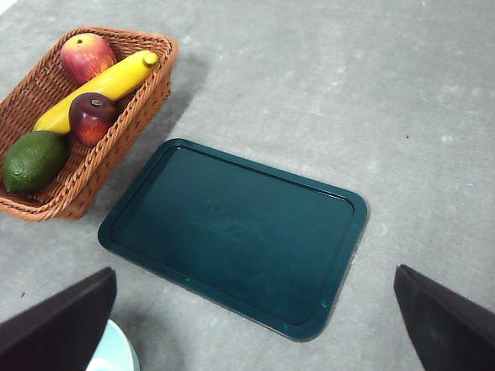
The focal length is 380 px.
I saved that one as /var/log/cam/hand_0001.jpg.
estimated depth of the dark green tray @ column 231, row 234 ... 40.5cm
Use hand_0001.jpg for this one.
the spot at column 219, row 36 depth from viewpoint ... 60.6cm
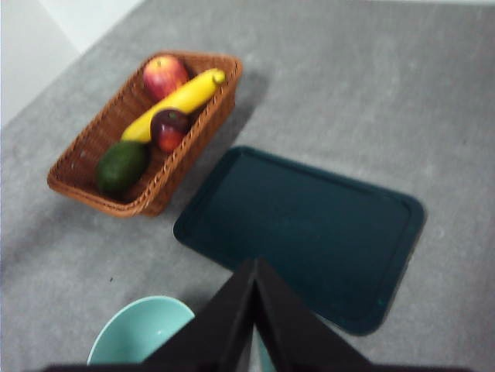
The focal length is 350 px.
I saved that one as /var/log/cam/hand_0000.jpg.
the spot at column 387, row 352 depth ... 31.6cm
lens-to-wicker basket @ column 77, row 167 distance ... 52.2cm
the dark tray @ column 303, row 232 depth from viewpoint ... 40.2cm
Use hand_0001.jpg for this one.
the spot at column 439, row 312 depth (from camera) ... 9.5cm
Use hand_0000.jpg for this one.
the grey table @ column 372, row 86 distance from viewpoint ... 50.4cm
